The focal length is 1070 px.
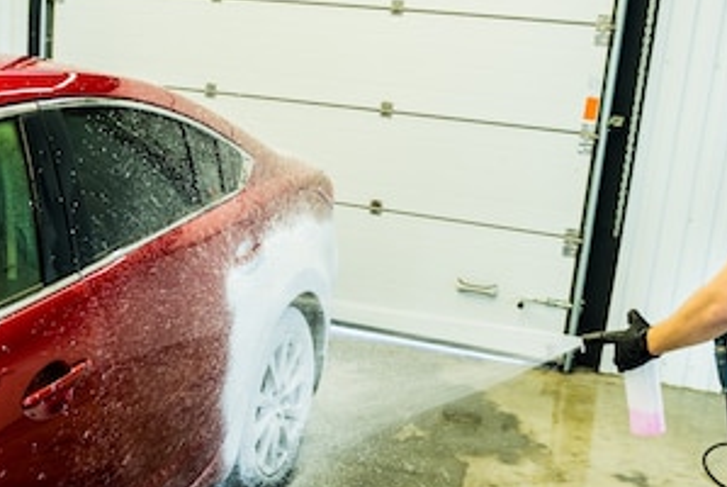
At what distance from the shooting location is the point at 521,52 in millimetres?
6021

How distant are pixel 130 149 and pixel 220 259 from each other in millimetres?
432

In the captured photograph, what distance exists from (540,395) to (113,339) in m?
3.49

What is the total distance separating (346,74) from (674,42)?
1.78 meters

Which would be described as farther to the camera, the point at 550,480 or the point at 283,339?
the point at 550,480

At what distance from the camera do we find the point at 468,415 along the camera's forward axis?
5.20 metres

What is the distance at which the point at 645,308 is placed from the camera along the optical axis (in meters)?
6.06

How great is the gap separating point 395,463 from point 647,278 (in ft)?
7.21

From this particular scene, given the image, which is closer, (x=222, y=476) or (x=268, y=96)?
(x=222, y=476)

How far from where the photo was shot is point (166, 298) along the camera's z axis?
2798 mm

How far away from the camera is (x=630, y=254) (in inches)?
237

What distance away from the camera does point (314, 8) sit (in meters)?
6.30

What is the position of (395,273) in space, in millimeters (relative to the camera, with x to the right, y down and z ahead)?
(181, 182, 6388)

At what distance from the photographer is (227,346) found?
10.4 ft

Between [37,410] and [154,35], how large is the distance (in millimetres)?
4725

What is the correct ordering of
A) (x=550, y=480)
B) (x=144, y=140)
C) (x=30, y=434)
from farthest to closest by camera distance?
(x=550, y=480), (x=144, y=140), (x=30, y=434)

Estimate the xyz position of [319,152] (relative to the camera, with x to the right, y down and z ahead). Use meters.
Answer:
(-0.27, -0.54, 6.42)

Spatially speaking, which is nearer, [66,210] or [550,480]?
[66,210]

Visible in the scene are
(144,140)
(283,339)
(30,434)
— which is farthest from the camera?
(283,339)

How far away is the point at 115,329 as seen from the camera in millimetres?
2534

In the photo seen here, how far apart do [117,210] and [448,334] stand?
3.81m

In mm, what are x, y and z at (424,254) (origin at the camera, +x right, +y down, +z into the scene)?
(348, 67, 6318)

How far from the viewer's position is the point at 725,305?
2670 millimetres
